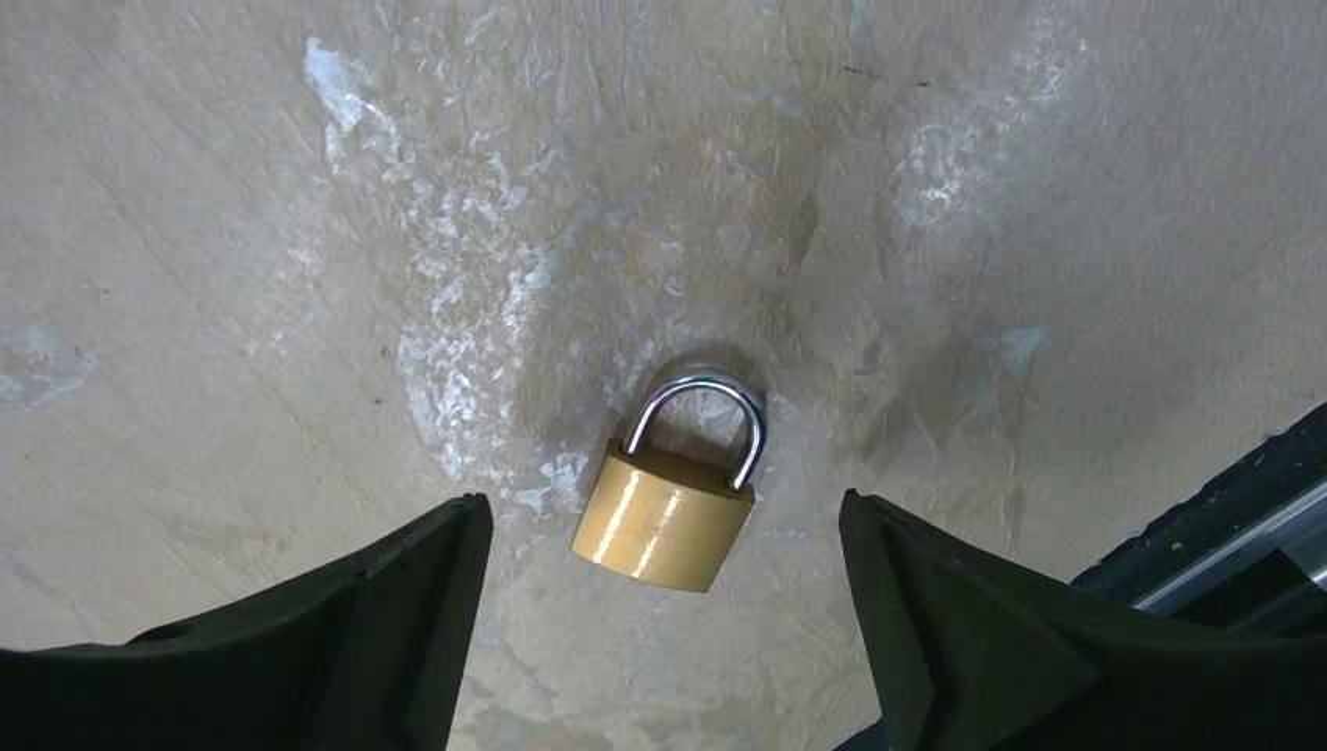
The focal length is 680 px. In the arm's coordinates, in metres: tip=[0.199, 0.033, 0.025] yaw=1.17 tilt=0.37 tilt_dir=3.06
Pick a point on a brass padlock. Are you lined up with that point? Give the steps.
Brass padlock: at (670, 504)
Going straight down, the gripper lands at: (670, 488)
Offset right in the image ≈ 0.000 m
Offset up in the image ≈ -0.004 m
Image right, in the arm's axes = (cos(yaw), sin(yaw)) = (cos(1.17), sin(1.17)) = (0.390, 0.921)
Image up, in the arm's axes = (-sin(yaw), cos(yaw)) = (-0.921, 0.390)
Move = offset right × image right + offset up × image up = 0.000 × (0.390, 0.921) + (-0.004) × (-0.921, 0.390) = (0.004, -0.002) m
Target = tip + move = (0.199, 0.033) + (0.004, -0.002) = (0.203, 0.031) m
Distance to move = √(0.004² + (-0.002)²) = 0.004 m
Lined up (within 0.02 m)? 0.004 < 0.02, so yes
